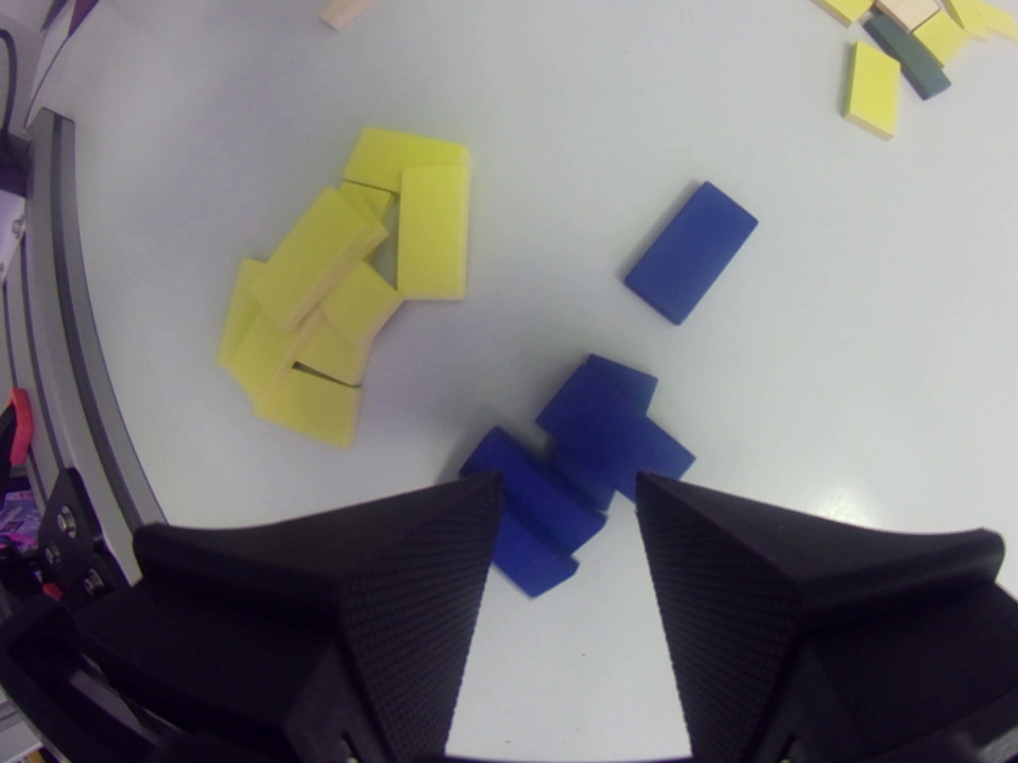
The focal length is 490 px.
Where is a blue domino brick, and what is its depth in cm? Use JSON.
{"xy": [682, 265], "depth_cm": 14.0}
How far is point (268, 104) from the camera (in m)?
0.156
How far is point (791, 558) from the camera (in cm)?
6.5
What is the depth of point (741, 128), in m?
0.146
